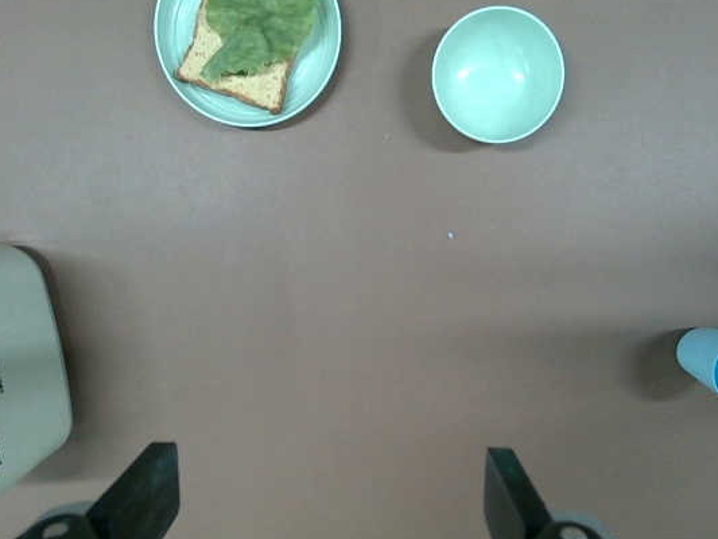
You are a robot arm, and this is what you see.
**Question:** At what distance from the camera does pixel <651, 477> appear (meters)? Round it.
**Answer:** The scene depth at pixel <651, 477> is 0.63 m.

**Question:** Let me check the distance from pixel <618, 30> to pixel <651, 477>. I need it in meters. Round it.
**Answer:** The segment joining pixel <618, 30> and pixel <651, 477> has a length of 0.53 m.

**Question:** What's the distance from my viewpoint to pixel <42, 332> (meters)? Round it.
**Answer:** Seen from the camera, pixel <42, 332> lies at a depth of 0.57 m.

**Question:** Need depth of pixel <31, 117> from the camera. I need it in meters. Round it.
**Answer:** The photo places pixel <31, 117> at a depth of 0.59 m.

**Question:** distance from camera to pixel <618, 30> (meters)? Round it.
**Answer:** Pixel <618, 30> has a depth from the camera of 0.57 m.

